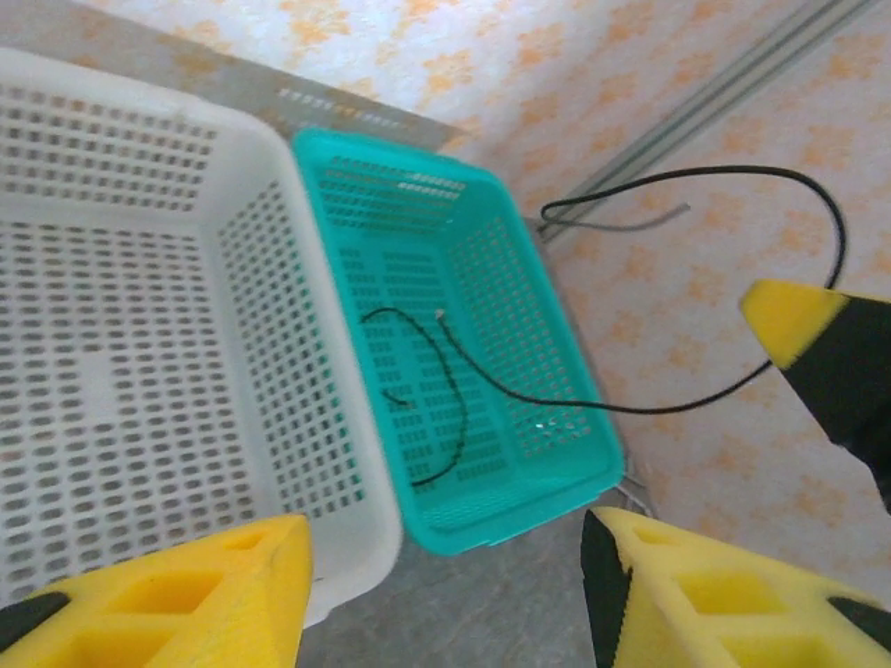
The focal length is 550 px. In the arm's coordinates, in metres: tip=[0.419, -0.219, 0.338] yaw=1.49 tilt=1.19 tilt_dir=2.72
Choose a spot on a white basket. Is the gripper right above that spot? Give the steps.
White basket: pixel (184, 402)
Spot straight below the gripper: (82, 661)
Gap right in the picture ≈ 0.010 m
Gap up in the picture ≈ 0.159 m
Picture right, in the arm's axes = (cos(yaw), sin(yaw)) = (cos(1.49), sin(1.49)) = (0.081, 0.997)
Picture up, in the arm's axes = (-sin(yaw), cos(yaw)) = (-0.997, 0.081)
Move = gap right × picture right + gap up × picture up = 0.010 × (0.081, 0.997) + 0.159 × (-0.997, 0.081) = (-0.158, 0.023) m
Goal = tip + move = (0.419, -0.219) + (-0.158, 0.023) = (0.261, -0.196) m
Distance to move = √((-0.158)² + 0.023²) = 0.160 m
Lined up (within 0.02 m)? 0.160 ≥ 0.02, so no
